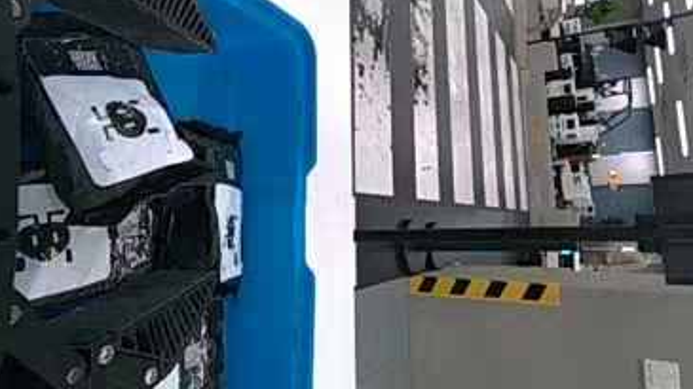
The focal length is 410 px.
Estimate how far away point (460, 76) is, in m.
3.598
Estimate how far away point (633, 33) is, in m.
5.662
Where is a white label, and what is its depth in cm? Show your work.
Pixel: (118, 124)
Opposite edges: (74, 141), (155, 99)
Apparent size = √((155 - 74)² + (141 - 99)²) = 91 px
Real size ≈ 4.7 cm
Depth = focal length × real size / apparent size = 410 × 4.7 / 91 = 21.2 cm
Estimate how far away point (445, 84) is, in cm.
324.4
